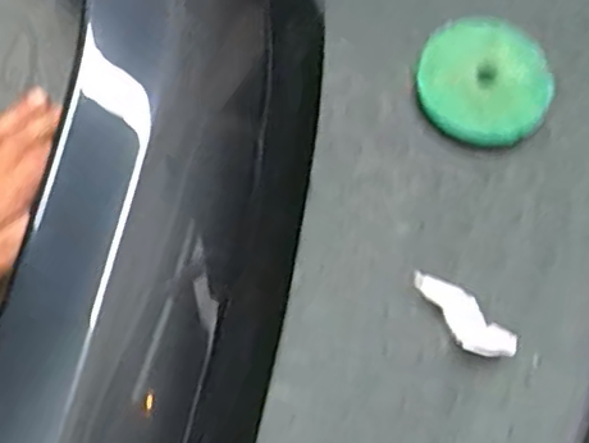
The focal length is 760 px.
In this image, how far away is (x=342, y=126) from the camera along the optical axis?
57.2cm

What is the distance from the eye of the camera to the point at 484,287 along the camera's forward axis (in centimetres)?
51.7

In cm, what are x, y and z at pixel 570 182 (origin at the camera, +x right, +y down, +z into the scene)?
(19.9, -2.8, 55.3)

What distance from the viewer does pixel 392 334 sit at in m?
0.507

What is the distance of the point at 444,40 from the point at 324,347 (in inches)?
9.66

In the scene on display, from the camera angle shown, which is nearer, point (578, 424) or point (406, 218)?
point (578, 424)

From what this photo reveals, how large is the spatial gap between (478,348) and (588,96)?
0.211 m

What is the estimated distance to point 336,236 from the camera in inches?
21.21

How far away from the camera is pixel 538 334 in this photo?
1.651 ft

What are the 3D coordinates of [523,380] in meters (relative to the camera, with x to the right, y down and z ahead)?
(0.149, 0.104, 0.498)

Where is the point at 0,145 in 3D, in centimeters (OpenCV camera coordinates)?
(-19.5, -5.1, 50.5)

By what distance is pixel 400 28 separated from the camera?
0.727m

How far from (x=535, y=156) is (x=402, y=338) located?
167 millimetres

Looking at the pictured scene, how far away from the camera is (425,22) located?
2.319 feet

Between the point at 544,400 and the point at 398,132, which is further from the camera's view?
the point at 398,132

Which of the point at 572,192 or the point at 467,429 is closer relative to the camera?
the point at 467,429

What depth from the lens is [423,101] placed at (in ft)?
1.864

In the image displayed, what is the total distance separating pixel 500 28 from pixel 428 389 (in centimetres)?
27.0

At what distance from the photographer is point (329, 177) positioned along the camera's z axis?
55.9 centimetres

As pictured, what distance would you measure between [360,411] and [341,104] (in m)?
0.237

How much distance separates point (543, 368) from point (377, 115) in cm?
21.4
